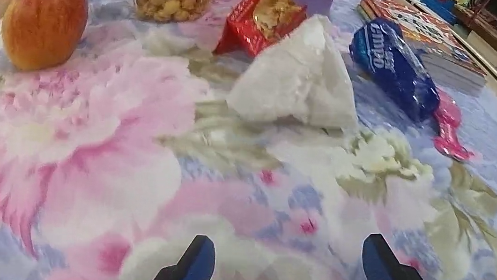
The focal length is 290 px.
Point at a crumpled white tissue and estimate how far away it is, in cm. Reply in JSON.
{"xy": [300, 82], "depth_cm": 16.4}
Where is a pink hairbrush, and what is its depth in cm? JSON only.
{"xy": [449, 129], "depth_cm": 23.5}
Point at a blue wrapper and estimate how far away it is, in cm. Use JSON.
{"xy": [393, 73], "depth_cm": 22.8}
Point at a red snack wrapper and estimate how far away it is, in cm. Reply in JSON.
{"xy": [260, 19], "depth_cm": 21.7}
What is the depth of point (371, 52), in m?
0.241
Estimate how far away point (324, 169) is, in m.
0.172
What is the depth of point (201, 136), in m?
0.168
